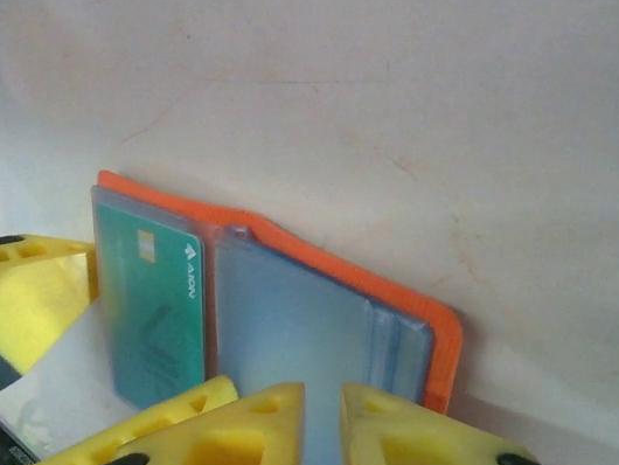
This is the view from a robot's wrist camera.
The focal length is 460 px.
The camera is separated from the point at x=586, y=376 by 9.3 cm.
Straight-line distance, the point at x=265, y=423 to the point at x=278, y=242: 6.8 cm.
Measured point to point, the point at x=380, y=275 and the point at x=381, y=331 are 1.4 cm apart.
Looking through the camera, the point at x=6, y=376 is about 18.7 cm away.
